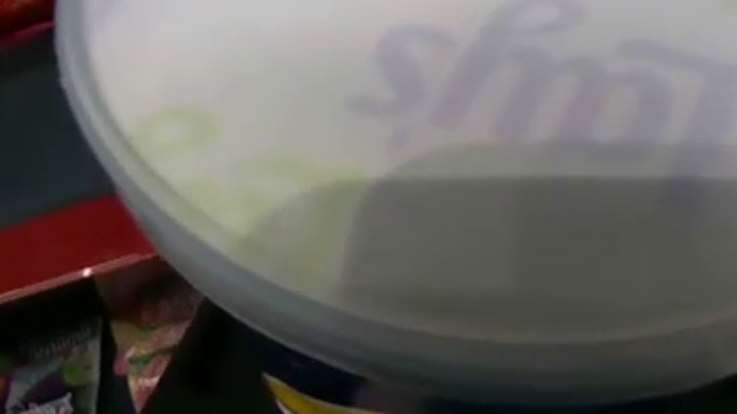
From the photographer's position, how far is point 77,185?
0.375 metres

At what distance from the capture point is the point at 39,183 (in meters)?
0.384

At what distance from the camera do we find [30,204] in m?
0.374

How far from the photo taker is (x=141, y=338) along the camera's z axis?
775mm

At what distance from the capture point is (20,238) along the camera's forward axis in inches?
14.51

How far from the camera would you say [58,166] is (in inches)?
15.38

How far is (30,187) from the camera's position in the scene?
1.260ft

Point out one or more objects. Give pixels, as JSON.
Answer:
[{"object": "held can", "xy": [525, 94]}]
